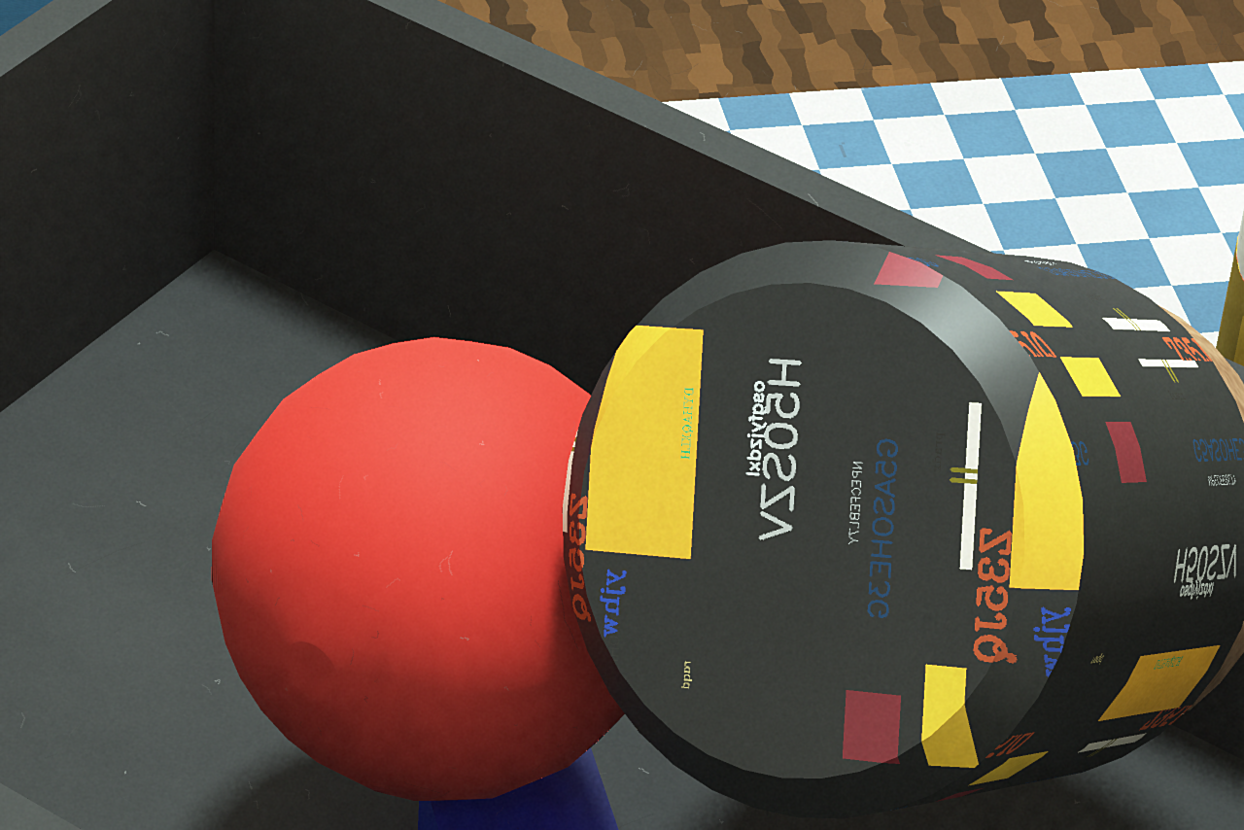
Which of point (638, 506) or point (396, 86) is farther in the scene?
point (396, 86)

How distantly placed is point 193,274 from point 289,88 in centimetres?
4.8

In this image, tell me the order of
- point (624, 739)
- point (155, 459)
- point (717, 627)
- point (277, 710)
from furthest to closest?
point (155, 459), point (624, 739), point (277, 710), point (717, 627)

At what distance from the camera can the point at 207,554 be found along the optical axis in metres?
0.741

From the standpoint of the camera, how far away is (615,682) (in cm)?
60.4

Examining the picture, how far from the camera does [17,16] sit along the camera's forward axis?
2061mm

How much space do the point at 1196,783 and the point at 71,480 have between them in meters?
0.203

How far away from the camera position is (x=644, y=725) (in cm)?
60.3

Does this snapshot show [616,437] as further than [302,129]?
No

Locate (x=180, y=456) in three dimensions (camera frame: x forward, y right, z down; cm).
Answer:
(76.0, -7.8, 0.7)

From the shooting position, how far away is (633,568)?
600 mm

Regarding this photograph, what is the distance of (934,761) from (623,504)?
0.058 meters

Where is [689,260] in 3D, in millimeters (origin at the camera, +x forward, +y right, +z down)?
(733, 12, -26)

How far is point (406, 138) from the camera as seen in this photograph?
0.759m

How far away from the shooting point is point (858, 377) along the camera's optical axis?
583 millimetres

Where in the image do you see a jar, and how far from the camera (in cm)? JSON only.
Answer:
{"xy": [906, 524], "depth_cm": 58.0}

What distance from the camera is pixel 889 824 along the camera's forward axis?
27.60 inches

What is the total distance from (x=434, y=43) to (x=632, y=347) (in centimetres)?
15.3
